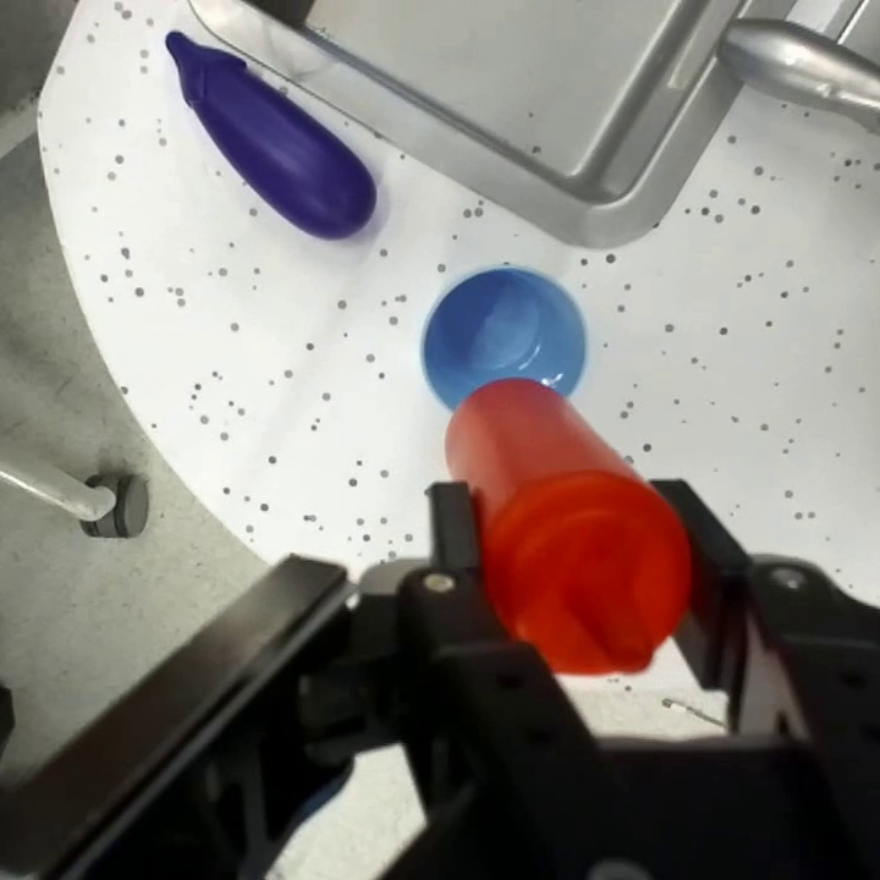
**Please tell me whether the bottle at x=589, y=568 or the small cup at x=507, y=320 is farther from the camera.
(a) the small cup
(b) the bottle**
a

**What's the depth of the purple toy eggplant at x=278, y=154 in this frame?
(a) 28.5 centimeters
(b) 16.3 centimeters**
a

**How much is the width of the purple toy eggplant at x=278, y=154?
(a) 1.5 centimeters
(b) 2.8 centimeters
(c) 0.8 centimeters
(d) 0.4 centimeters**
b

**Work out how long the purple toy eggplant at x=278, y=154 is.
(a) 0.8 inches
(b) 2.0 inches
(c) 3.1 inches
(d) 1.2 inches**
c

